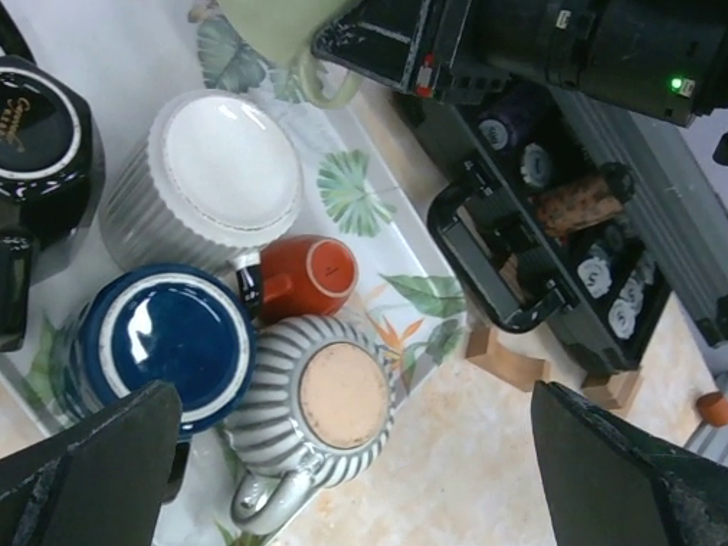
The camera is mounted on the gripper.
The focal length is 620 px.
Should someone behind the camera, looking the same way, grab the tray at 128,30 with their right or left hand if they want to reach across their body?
Right

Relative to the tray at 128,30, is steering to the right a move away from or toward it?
Away from

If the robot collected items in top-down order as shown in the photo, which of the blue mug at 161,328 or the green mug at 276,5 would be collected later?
The blue mug

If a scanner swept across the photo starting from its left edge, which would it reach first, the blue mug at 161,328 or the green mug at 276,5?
The blue mug

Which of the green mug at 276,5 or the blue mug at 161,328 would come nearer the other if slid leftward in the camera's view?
The green mug

